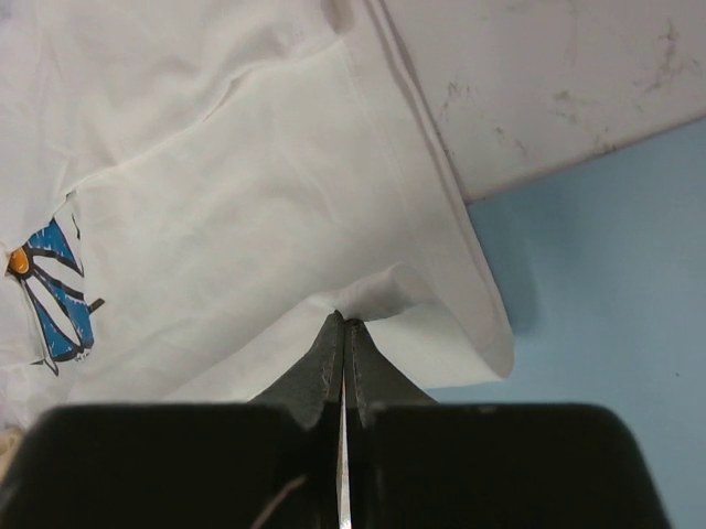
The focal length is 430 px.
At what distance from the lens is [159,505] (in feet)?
0.098

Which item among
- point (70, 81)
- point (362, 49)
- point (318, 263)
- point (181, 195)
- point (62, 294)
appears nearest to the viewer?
point (362, 49)

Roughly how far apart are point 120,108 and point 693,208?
29.1cm

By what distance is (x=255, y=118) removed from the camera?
0.701 feet

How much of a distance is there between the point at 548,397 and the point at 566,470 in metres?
0.169

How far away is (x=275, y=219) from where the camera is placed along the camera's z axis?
0.227m

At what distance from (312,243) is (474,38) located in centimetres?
11.5

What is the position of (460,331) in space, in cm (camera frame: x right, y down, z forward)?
(4.7, 2.8, 18.6)

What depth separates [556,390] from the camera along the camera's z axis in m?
0.178

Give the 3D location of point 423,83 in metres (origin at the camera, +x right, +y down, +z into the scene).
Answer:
(0.028, -0.072, 0.169)

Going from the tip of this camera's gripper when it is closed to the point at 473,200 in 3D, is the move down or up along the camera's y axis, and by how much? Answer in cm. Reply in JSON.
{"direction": "up", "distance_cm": 4.7}

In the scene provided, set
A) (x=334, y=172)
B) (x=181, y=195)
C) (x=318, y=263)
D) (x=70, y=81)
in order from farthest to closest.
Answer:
(x=70, y=81), (x=181, y=195), (x=318, y=263), (x=334, y=172)

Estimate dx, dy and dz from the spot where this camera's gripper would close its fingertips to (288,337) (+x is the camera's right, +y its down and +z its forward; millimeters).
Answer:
(-33, 19, 90)

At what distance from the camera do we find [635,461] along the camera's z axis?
3.2cm

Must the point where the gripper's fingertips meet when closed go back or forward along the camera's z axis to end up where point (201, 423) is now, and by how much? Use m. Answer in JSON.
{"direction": "back", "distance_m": 0.116}

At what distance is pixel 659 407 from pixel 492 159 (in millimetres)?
113

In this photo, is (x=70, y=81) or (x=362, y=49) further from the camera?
(x=70, y=81)

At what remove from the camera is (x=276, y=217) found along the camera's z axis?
0.743ft

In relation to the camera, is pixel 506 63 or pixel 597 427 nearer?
pixel 597 427

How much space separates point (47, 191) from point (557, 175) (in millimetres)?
359

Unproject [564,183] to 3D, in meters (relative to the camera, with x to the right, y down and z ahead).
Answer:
(0.077, -0.030, 0.154)

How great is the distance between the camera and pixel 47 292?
385 millimetres

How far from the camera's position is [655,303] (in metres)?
0.151

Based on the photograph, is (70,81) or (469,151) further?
(70,81)

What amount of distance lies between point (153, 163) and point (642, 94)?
9.73 inches

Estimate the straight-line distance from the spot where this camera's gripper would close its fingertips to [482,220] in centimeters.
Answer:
7.1

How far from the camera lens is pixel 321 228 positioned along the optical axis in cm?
21.4
